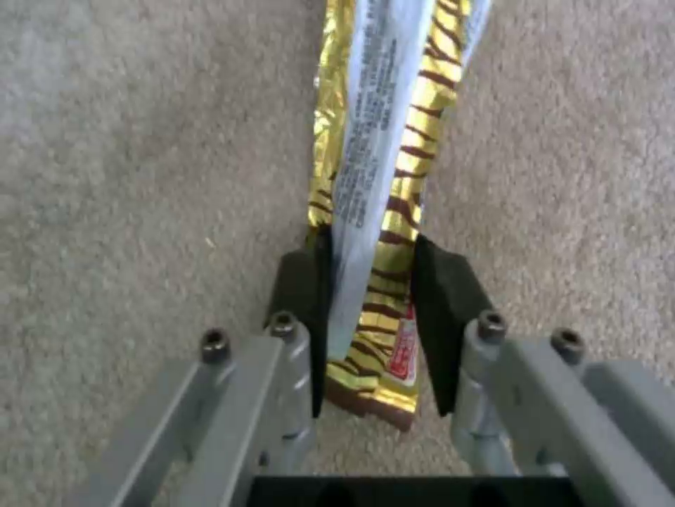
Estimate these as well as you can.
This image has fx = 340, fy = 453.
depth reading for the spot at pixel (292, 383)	8.2 cm
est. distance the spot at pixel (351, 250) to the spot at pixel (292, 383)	4.3 cm
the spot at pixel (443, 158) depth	14.2 cm
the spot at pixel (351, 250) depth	11.4 cm
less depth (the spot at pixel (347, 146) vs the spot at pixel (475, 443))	the spot at pixel (475, 443)
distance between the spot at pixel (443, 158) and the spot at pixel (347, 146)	5.0 cm
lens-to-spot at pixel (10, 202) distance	11.0 cm
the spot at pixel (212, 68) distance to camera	12.6 cm
